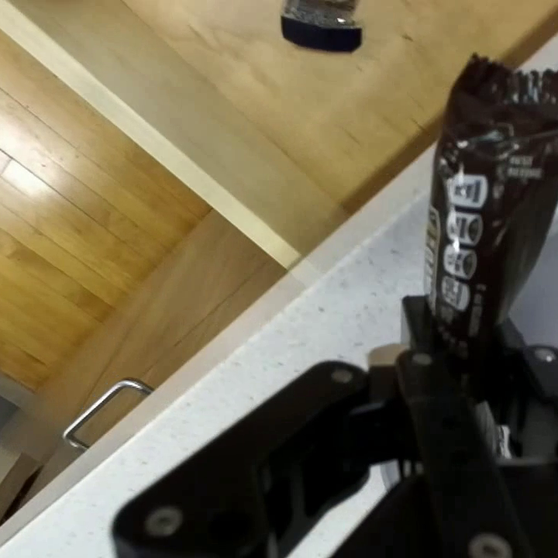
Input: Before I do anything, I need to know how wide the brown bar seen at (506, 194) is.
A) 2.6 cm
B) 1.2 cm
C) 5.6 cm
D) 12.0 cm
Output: A
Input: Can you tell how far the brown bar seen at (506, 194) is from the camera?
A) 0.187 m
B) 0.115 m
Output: B
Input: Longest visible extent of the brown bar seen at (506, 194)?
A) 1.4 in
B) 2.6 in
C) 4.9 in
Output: B
